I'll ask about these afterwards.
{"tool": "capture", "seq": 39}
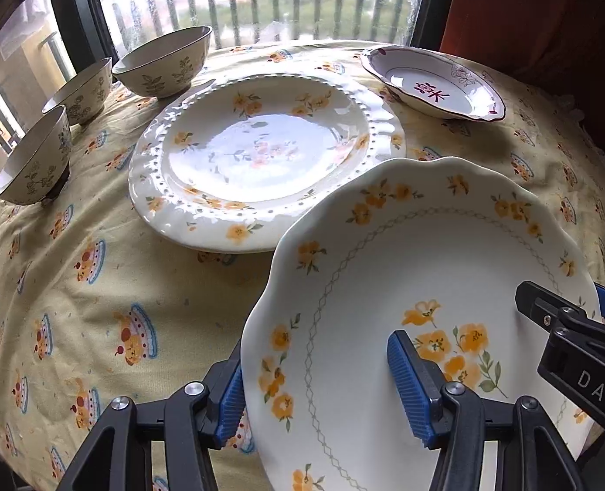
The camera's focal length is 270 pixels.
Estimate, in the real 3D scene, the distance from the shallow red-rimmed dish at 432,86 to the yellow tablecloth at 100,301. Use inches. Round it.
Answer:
16 inches
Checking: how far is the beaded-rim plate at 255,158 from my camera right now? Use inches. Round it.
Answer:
8 inches
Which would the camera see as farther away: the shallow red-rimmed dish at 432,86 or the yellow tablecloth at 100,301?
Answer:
the shallow red-rimmed dish
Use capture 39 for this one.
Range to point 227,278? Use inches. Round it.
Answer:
6 inches
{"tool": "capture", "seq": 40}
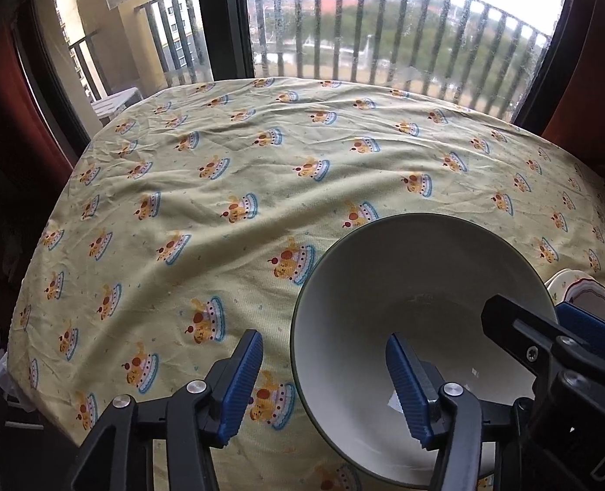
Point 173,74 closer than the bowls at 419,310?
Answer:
no
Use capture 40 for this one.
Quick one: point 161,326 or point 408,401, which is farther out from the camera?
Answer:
point 161,326
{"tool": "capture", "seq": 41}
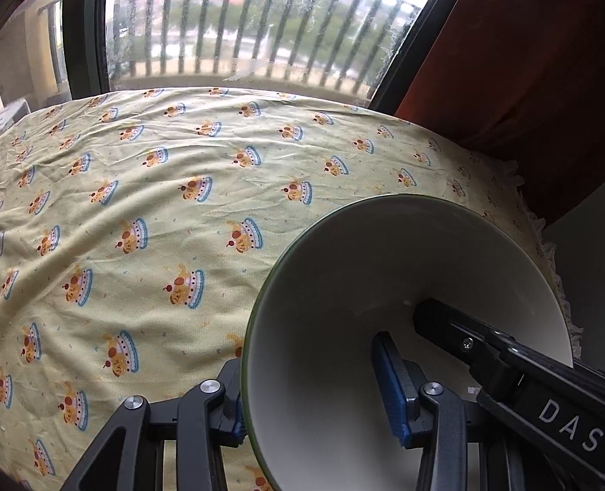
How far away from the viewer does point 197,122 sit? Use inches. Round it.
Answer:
13 inches
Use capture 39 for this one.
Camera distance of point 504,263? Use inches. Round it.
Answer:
5 inches
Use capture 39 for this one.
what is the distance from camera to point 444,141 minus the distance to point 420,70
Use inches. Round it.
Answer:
-2 inches
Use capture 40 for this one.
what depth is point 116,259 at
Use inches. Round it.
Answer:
9 inches
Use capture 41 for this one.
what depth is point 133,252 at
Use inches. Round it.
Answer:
9 inches
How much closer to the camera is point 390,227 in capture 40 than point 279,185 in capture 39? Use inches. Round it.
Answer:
2 inches
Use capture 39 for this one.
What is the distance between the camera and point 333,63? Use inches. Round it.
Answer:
11 inches
